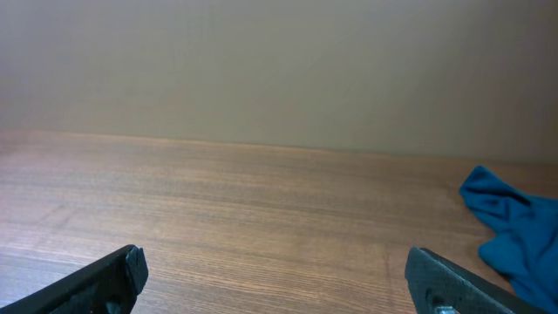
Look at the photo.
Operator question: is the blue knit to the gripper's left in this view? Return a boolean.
False
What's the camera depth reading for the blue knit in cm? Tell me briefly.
Estimated at 38.4 cm.
